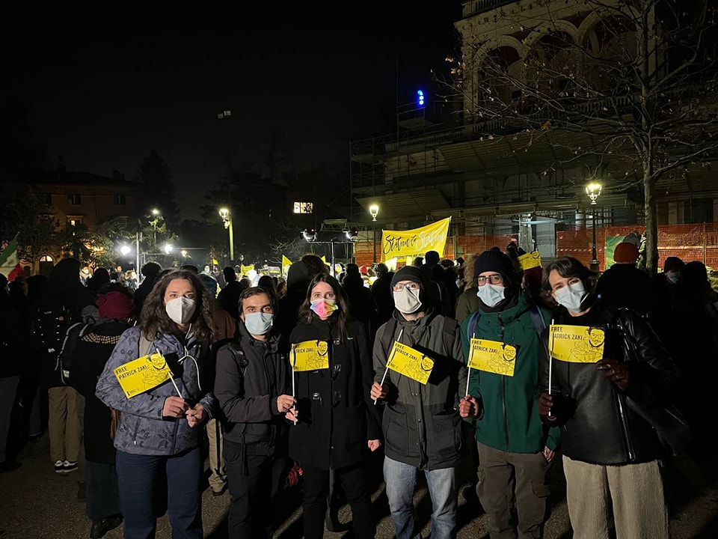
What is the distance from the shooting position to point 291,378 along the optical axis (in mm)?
3727

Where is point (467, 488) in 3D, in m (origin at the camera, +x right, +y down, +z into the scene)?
(1.13, 2.26, 4.92)

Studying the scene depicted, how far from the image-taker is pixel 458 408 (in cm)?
349

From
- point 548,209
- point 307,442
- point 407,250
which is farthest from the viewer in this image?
point 548,209

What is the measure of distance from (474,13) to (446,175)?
31.9 feet

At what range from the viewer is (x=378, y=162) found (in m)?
36.2

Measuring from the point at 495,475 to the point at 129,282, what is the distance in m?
16.6

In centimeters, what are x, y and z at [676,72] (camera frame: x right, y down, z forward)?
(612, -378, 916)

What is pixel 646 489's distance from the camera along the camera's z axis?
9.42 feet

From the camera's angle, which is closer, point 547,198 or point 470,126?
point 547,198

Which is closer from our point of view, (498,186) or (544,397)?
(544,397)

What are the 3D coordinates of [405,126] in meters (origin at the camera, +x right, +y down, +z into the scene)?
(3.53, -10.77, 35.94)

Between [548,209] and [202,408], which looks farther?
[548,209]

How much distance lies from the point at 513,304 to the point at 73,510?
15.4 ft

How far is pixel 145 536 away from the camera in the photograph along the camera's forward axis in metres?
3.27

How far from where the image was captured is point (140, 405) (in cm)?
322

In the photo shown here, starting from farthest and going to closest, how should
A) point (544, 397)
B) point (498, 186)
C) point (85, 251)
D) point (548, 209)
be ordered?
point (85, 251) → point (498, 186) → point (548, 209) → point (544, 397)

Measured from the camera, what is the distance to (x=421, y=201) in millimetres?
30938

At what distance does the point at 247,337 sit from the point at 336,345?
0.69 metres

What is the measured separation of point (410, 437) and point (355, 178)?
1480 inches

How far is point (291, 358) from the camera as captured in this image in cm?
356

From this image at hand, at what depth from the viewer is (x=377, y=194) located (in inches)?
1331

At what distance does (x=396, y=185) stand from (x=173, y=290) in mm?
30005
